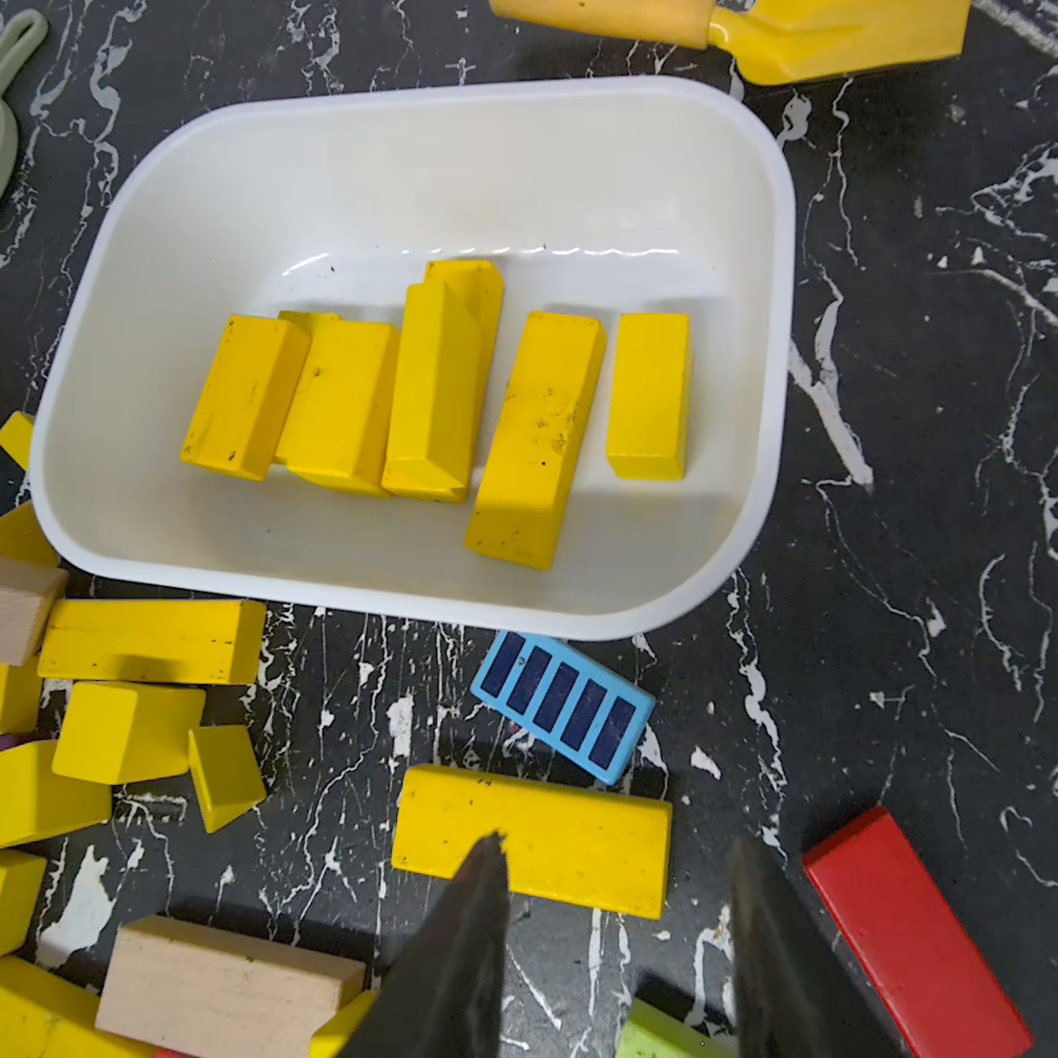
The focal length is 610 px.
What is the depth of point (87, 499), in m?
0.208
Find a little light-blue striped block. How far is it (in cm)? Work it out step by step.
Location: (552, 691)
Opposite edges: (489, 650), (636, 745)
Apparent size = √((636 − 489)² + (745 − 650)²) = 175 px
True size ≈ 5.8 cm
Depth = focal length × true size ÷ apparent size = 610 × 5.8 ÷ 175 = 20.2 cm
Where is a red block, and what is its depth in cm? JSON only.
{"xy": [922, 961], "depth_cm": 16.9}
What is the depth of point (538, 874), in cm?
19.3
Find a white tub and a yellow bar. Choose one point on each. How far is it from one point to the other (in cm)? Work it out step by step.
White tub: at (619, 187), depth ≈ 22.5 cm
Yellow bar: at (588, 843), depth ≈ 19.2 cm
Gap across the image ≈ 20.8 cm
Depth gap = 22.5 − 19.2 = 3.3 cm
Total distance = √(gap across the image² + depth gap²) = √(20.8² + 3.3²) = 21.1 cm
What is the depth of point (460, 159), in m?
0.225
